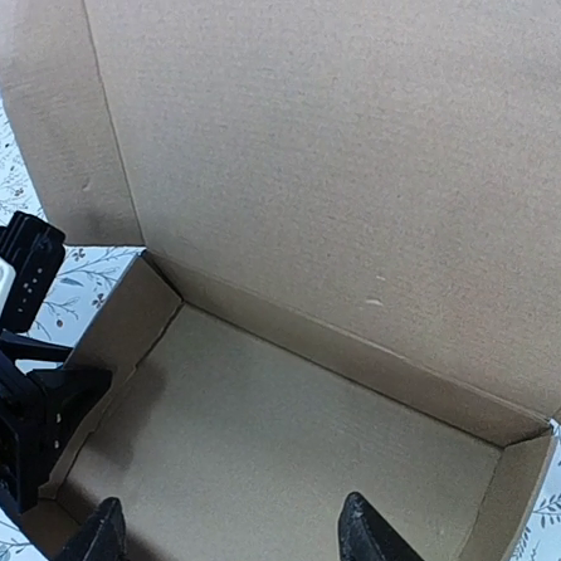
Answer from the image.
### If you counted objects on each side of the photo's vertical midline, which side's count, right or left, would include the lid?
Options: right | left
right

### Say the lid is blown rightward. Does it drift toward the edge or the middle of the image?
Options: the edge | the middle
the edge

